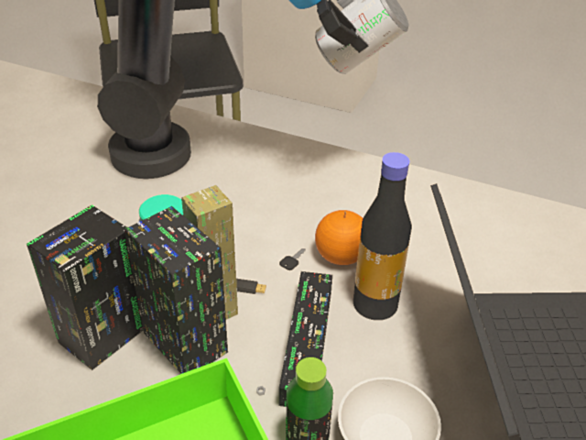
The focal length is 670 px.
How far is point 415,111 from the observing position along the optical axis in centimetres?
291.3

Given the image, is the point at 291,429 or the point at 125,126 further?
the point at 125,126

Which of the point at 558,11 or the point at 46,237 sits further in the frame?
the point at 558,11

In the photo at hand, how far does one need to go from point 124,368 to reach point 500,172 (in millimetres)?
2067

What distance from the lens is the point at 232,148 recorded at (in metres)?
1.160

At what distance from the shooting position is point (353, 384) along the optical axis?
791mm

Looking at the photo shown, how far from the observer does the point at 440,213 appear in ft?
2.408

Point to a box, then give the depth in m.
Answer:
[306, 325], 0.812 m

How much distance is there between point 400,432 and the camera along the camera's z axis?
0.739 meters

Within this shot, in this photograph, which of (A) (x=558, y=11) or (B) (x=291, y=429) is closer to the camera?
(B) (x=291, y=429)

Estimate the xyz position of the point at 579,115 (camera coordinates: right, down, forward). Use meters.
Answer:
(1.241, -0.455, 2.915)

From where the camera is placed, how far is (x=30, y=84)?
1316mm

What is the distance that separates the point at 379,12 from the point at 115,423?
590 millimetres

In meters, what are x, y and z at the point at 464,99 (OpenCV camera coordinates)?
(0.766, -0.537, 2.999)

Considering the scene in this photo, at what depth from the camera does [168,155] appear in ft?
3.546

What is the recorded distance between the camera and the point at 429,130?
279.7cm

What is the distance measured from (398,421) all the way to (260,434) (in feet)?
0.563

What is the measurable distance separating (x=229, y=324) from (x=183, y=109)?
53.6cm
